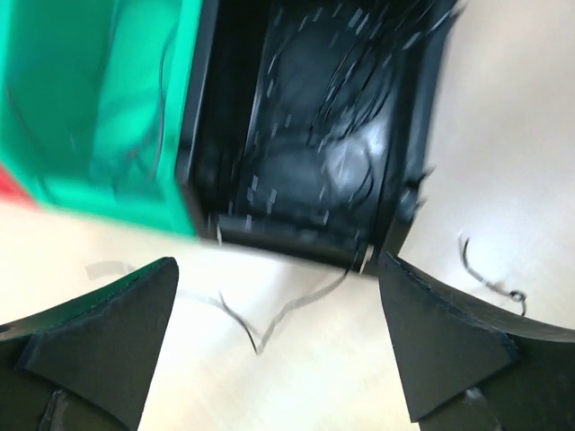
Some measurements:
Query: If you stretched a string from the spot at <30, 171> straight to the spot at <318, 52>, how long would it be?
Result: Roughly 7.8 inches in a straight line.
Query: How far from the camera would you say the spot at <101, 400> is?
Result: That's 3.5 inches.
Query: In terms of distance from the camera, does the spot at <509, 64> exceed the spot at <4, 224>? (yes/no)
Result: no
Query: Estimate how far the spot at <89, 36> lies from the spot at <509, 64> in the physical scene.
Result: Approximately 10.7 inches.
